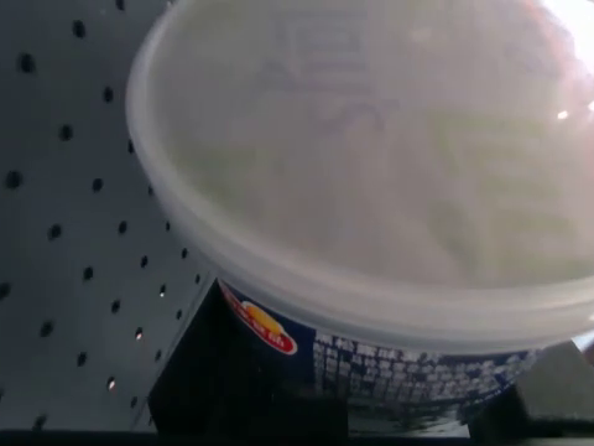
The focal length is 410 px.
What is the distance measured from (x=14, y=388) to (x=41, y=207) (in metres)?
0.061

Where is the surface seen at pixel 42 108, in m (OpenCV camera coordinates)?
(-0.085, -0.038, 0.142)

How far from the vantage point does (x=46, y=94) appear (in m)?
0.144

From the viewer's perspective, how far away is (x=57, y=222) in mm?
152

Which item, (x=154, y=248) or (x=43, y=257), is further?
(x=154, y=248)

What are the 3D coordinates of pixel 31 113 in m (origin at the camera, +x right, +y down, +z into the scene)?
(-0.086, -0.036, 0.138)

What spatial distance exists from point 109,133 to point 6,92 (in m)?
0.047

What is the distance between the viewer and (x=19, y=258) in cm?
13.8

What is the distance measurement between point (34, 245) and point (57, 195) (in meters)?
0.020

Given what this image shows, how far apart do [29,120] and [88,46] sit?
4.1 centimetres

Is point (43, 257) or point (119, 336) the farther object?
point (119, 336)

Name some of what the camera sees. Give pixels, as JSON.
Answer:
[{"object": "lid", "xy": [428, 161]}]

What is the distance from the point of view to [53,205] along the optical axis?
15.0cm

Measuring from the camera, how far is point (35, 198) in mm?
142

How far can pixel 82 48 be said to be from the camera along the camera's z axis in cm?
15.7

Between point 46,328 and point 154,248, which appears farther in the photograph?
point 154,248

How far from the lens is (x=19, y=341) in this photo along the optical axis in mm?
140

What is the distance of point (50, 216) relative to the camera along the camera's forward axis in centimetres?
14.9
